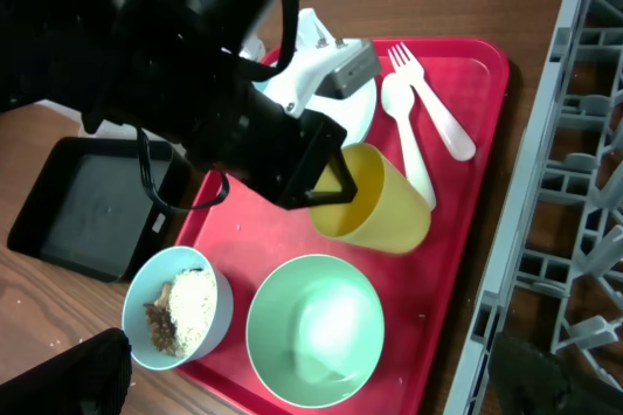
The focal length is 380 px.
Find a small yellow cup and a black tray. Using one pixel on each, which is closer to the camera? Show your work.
Small yellow cup: pixel (389, 205), depth ≈ 26.8 cm
Black tray: pixel (78, 211), depth ≈ 55.7 cm
Compare the depths: 26.8 < 55.7
Closer: small yellow cup
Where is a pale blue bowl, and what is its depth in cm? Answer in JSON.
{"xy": [179, 306], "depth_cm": 39.8}
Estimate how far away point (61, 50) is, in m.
0.152
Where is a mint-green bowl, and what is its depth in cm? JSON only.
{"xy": [316, 327], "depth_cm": 34.9}
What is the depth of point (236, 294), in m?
0.398
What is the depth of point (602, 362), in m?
0.261
